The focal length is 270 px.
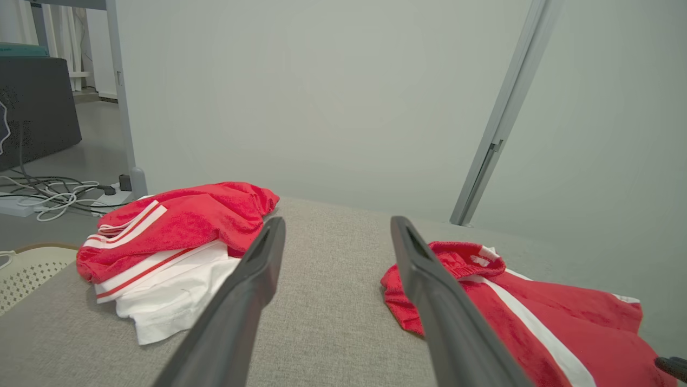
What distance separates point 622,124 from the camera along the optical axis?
25.98 inches

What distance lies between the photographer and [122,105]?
70.0cm

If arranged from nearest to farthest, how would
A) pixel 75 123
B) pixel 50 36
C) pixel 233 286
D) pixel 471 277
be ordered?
pixel 233 286
pixel 471 277
pixel 75 123
pixel 50 36

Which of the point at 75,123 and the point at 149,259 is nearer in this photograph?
the point at 149,259

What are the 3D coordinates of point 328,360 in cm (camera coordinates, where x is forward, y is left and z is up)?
(21.7, 1.2, -13.5)

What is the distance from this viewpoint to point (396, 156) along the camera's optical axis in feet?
2.39

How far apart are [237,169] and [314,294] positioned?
1.926ft

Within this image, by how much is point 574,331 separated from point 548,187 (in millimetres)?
635

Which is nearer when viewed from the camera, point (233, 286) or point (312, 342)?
point (233, 286)

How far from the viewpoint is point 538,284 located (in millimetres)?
316

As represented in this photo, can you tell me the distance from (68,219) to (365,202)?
3.455 ft

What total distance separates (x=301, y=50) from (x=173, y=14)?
12.30 inches

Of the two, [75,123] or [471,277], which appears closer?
[471,277]

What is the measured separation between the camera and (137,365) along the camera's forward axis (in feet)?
0.64

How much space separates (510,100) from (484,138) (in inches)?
4.33

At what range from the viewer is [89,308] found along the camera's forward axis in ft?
0.75

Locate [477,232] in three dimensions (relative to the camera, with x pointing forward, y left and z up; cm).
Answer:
(48.3, -24.1, -7.0)

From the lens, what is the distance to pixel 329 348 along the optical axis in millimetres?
226

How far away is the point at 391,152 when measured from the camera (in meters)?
0.72

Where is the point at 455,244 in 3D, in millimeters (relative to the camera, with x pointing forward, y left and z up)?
(292, -121, -55)

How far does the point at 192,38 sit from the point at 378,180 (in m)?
0.59

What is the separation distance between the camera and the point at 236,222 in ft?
1.04

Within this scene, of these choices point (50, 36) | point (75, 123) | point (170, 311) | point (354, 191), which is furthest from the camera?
point (50, 36)
